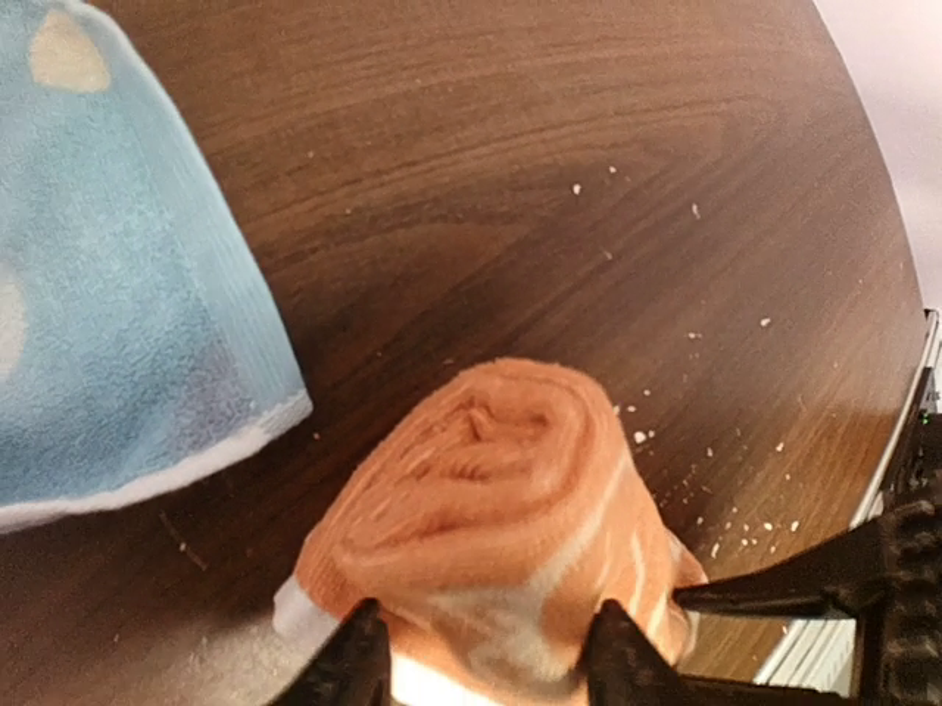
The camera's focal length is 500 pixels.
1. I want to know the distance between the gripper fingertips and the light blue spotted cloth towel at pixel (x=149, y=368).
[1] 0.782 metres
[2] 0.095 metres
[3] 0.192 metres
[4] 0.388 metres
[2] 0.095 metres
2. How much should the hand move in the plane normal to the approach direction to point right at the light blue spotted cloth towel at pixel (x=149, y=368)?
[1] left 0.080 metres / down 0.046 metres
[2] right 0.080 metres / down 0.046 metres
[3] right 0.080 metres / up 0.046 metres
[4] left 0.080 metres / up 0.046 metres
[4] left 0.080 metres / up 0.046 metres
